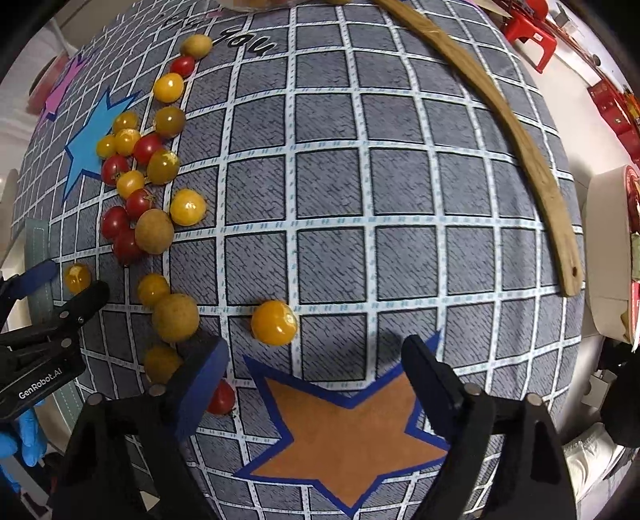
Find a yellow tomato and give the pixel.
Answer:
(274, 322)

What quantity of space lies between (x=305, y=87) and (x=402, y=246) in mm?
124

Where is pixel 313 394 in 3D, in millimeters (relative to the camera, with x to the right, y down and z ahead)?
(-1, 76, 140)

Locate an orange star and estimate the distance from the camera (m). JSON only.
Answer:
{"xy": [352, 431], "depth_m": 0.138}

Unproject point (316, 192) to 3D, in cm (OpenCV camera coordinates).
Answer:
(0.1, -4.5, 13.6)

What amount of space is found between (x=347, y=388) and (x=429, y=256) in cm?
9.3

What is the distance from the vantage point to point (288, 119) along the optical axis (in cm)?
13.6

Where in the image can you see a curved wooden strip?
(520, 140)

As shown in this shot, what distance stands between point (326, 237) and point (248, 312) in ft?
0.208

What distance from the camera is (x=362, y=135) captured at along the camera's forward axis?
0.432 feet

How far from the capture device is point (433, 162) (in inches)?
5.04

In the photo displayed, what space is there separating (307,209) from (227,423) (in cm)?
15.7

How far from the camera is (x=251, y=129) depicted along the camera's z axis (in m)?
0.138

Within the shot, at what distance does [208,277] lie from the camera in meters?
0.144

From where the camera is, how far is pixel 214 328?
144 millimetres

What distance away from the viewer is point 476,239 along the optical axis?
127 mm

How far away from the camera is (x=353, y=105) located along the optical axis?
13.1cm
